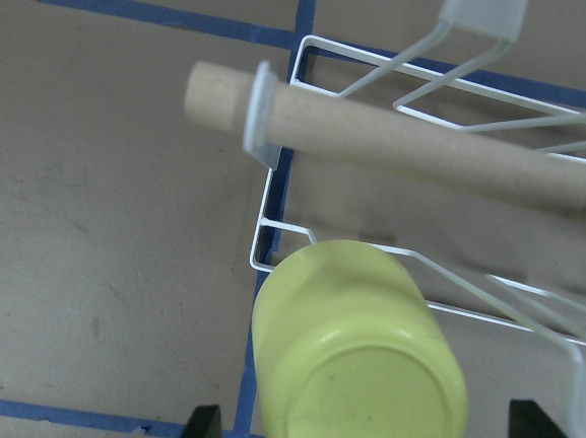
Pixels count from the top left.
Question: How far do I need to slide sideways to line up with the wooden rod?
Answer: Left 0.8 centimeters.

Question: Compute the depth of the wooden rod in camera coordinates.
Answer: 10.0 centimeters.

Question: Does the robot need to move its hand up or down, as its camera sees things, to point at the wooden rod?
Answer: Up.

